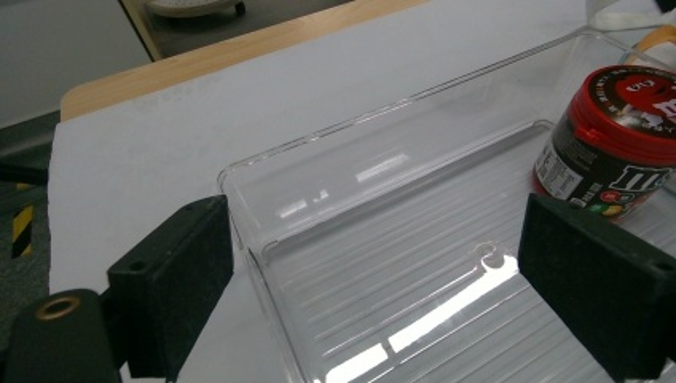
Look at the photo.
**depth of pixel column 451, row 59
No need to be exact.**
35 cm.

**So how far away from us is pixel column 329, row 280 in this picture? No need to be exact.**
21 cm.

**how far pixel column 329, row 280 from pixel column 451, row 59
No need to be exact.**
26 cm.

